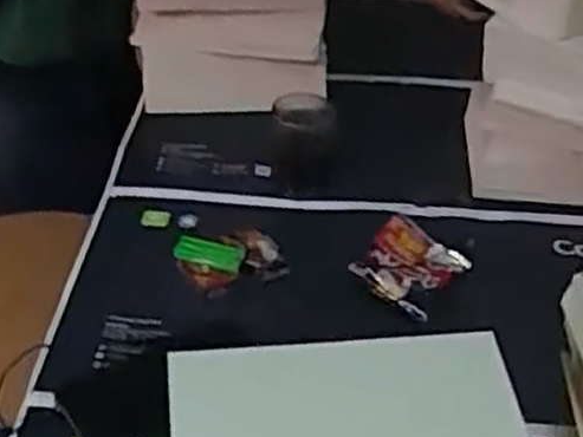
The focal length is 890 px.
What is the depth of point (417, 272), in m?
0.823
